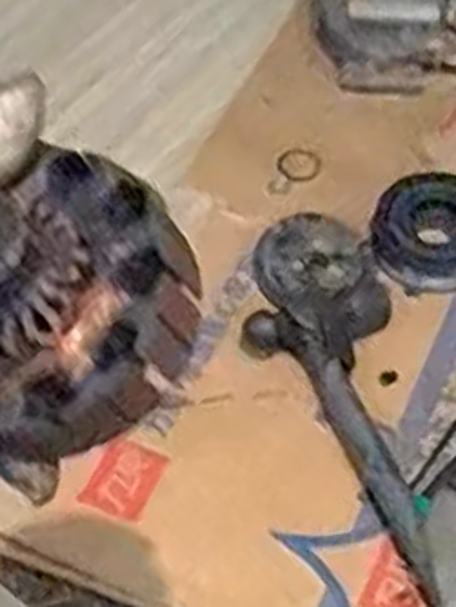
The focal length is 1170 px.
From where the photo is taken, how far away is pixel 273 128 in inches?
44.77

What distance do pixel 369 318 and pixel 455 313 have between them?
0.245 ft

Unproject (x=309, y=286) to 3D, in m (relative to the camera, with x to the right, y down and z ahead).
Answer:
(0.069, -0.014, 0.996)

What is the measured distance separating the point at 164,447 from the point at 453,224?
319 millimetres

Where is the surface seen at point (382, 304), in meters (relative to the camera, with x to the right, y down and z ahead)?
(0.130, 0.001, 0.991)

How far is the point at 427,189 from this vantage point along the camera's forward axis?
3.342ft

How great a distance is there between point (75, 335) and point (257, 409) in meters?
0.644

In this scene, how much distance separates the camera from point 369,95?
116.0 cm

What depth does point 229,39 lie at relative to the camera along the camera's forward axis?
125.2 cm

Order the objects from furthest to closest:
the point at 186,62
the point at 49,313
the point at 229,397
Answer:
1. the point at 186,62
2. the point at 229,397
3. the point at 49,313

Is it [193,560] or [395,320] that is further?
[395,320]

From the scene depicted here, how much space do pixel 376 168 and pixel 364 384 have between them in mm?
259

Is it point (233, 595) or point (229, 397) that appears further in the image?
point (229, 397)

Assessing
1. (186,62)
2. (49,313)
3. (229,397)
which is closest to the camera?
(49,313)

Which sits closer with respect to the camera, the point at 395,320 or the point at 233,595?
the point at 233,595

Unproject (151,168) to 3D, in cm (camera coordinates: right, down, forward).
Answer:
(-6.9, -12.2, 112.1)

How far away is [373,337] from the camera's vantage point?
96.3cm

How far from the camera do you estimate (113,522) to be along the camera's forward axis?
0.876 meters

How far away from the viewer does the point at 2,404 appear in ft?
0.980

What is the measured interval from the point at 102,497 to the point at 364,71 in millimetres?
517

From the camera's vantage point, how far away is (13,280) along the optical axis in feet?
0.964

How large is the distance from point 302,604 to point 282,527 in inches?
2.49

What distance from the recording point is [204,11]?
1283mm
